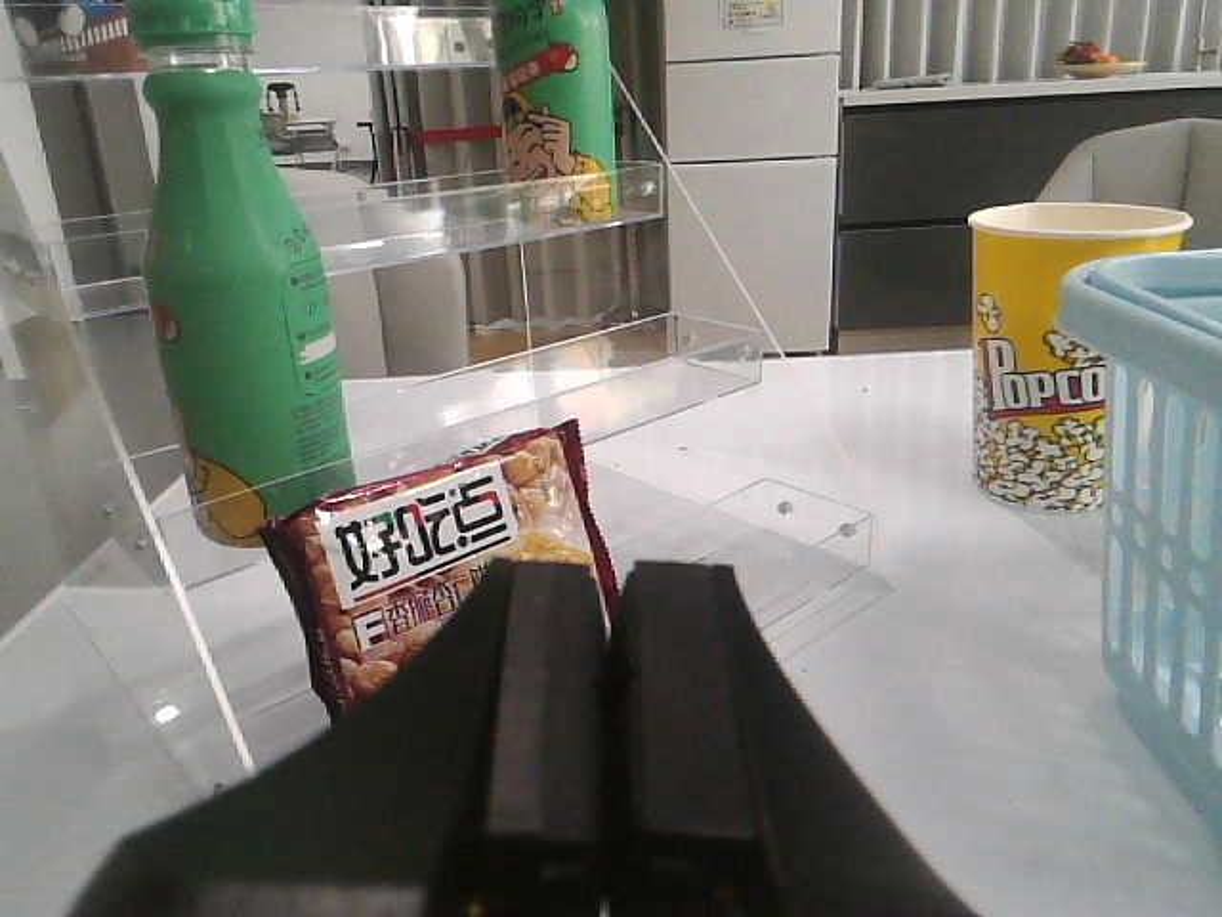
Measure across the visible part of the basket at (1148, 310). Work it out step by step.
Actual size ≈ 19.8 cm
Edges: (1139, 256), (1139, 734)
Size in the image = 734 − 256 = 478 px
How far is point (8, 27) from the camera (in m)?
0.408
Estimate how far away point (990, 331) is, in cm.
57.6
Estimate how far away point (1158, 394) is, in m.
0.324
